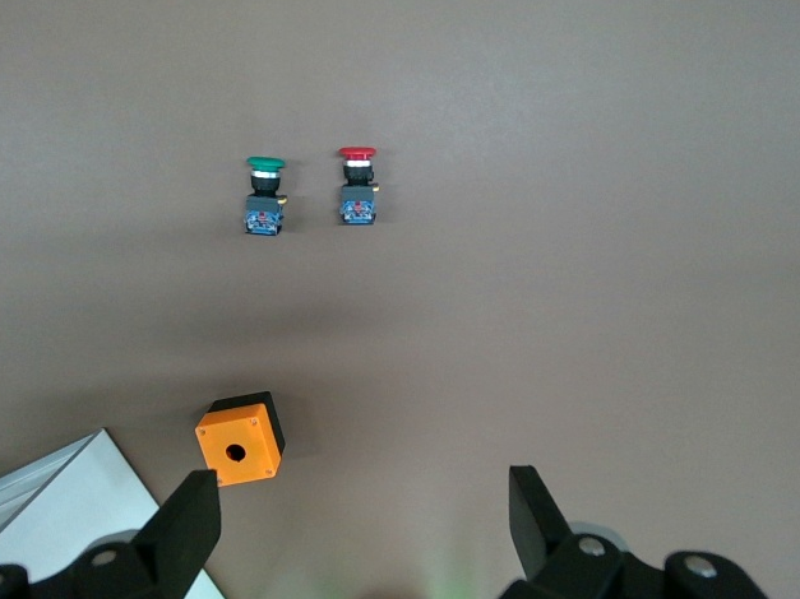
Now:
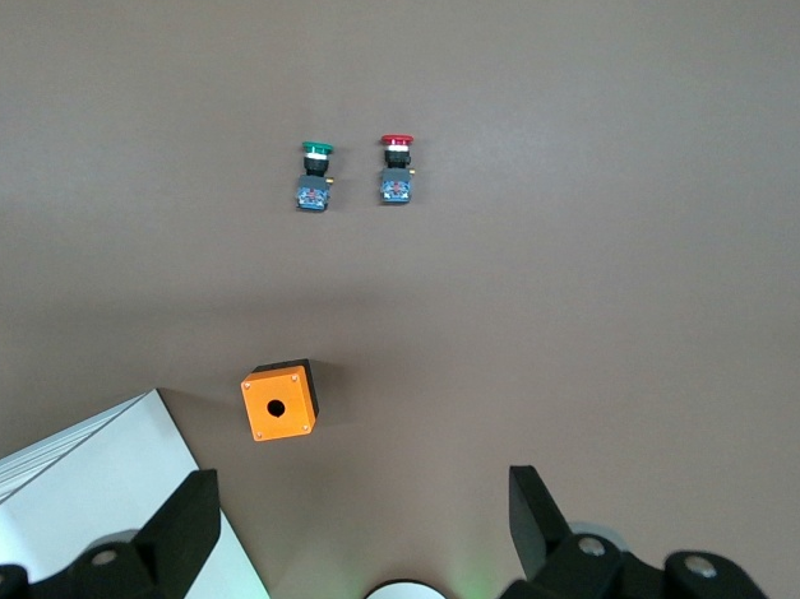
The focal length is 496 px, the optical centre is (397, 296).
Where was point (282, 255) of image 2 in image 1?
[234, 282]
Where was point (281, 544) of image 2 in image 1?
[253, 576]
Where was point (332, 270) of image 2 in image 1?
[291, 298]
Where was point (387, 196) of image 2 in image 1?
[348, 218]
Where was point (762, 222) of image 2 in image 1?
[761, 233]
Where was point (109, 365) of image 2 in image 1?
[49, 405]
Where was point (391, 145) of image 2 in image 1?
[350, 161]
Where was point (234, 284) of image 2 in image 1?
[182, 316]
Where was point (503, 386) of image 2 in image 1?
[482, 412]
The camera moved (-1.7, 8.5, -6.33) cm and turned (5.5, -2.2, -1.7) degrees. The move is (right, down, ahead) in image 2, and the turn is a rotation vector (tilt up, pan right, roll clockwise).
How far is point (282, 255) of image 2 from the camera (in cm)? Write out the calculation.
In image 1: (234, 282)
Lens distortion: small
Corrected for the turn = (234, 282) rotated by (-5.5, 2.2, 1.7) degrees = (254, 325)
Shift in y = 325 − 255 = 70 px
Pixels from centre = 325 − 296 = 29 px
Depth = (focal length × move down − pixels from centre × move ahead) ÷ shift = (496 × 8.5 − 29 × (-6.33)) ÷ 70 = (4216 − (-183.57)) ÷ 70 = 4399.57 ÷ 70 = 62.9 cm
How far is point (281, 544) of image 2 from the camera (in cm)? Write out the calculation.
In image 1: (253, 576)
Lens distortion: small
Corrected for the turn = (253, 576) rotated by (-5.5, 2.2, 1.7) degrees = (256, 634)
Shift in y = 634 − 544 = 90 px
Pixels from centre = 634 − 296 = 338 px
Depth = (focal length × move down − pixels from centre × move ahead) ÷ shift = (496 × 8.5 − 338 × (-6.33)) ÷ 90 = (4216 − (-2139.54)) ÷ 90 = 6355.54 ÷ 90 = 70.6 cm
